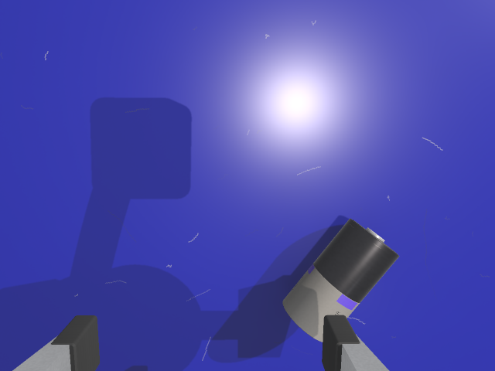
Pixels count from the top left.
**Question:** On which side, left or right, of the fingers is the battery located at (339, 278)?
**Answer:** right

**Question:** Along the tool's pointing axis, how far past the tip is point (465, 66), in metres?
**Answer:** 0.048

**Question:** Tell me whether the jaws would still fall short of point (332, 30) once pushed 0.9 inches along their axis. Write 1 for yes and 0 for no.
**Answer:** 1

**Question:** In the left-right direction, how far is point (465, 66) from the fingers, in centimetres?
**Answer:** 11.1 right

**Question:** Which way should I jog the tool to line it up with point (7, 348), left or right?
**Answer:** left

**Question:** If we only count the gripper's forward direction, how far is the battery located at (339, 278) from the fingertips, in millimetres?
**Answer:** 24

